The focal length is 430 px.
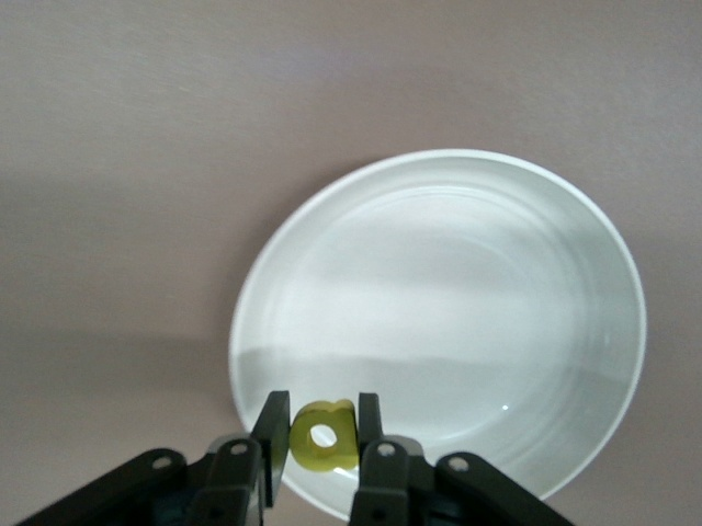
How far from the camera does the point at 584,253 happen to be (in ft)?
0.666

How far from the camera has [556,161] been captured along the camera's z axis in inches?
8.10

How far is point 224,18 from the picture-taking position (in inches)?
7.17

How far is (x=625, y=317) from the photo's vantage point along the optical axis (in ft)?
0.671

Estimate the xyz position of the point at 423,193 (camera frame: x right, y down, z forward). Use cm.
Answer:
(3.3, -3.3, 19.8)

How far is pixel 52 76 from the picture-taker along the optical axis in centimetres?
18.4

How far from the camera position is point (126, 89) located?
0.187m

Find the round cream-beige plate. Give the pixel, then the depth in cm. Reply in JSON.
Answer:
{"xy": [494, 318], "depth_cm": 21.9}

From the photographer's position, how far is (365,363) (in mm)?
220

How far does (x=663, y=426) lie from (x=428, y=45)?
0.816 feet

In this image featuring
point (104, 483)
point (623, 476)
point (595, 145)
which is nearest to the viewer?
point (104, 483)

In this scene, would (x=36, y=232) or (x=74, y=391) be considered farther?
(x=74, y=391)

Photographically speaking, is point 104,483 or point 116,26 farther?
point 116,26

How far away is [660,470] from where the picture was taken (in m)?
0.252

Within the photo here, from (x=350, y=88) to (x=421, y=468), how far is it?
15.7 cm

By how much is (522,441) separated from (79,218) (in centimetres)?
25.5

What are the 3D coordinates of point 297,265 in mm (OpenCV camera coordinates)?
(-26, 0, 198)

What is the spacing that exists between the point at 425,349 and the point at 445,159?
0.097 meters
